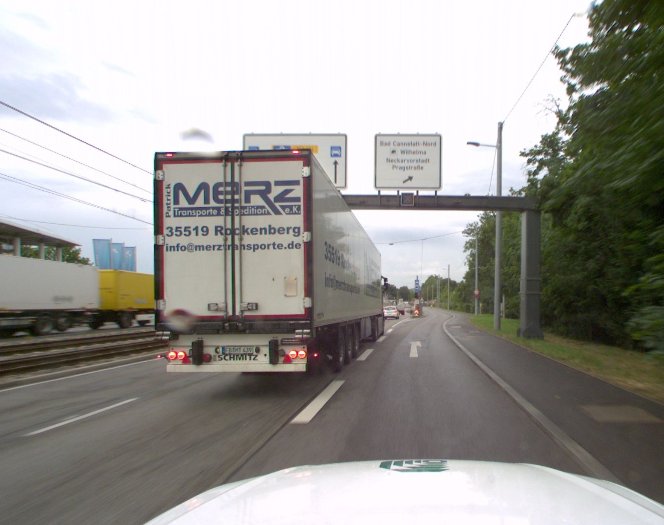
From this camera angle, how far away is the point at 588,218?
13.6 metres

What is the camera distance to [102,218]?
6.62m

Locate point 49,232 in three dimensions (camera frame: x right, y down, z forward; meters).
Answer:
(-32.78, -3.09, 57.58)

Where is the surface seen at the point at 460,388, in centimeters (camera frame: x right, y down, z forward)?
(235, 223, 697)

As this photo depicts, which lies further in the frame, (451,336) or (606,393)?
(451,336)

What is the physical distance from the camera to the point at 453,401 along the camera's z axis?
6.01m

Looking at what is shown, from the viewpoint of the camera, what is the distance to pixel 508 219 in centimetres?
2759

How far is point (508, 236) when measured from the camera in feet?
93.6

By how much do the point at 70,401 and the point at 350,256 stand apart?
6.28 m

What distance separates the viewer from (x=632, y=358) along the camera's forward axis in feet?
30.0

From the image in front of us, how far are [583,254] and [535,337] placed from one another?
343 centimetres

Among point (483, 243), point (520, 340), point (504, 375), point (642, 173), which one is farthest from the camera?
point (483, 243)

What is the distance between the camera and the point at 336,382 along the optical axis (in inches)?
317

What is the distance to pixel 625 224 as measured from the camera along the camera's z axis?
965 cm

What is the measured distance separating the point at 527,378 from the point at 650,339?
7.16ft

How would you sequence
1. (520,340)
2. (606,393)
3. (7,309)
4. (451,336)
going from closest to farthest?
(606,393), (520,340), (451,336), (7,309)

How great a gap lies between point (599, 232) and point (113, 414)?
14.4 m

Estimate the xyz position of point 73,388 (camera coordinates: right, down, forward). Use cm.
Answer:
(-479, 242, 876)

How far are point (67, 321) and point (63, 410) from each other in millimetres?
22473

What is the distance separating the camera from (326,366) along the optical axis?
8.66 metres

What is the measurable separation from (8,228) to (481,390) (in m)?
50.6

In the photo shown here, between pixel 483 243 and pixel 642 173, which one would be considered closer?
pixel 642 173

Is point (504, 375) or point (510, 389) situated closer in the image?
point (510, 389)
